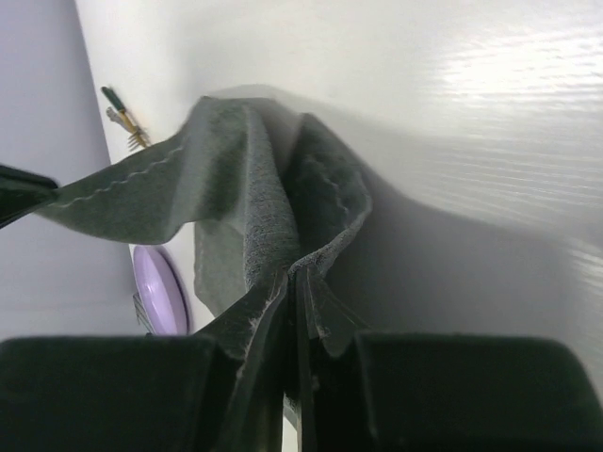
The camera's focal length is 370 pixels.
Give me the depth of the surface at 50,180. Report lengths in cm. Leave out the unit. 30.5
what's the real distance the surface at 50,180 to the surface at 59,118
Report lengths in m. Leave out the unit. 0.521
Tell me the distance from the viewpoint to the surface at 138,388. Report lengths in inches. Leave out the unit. 1.2
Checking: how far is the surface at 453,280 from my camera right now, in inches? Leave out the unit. 8.0
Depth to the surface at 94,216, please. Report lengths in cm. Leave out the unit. 32.9
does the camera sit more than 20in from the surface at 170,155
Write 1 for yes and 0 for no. 0
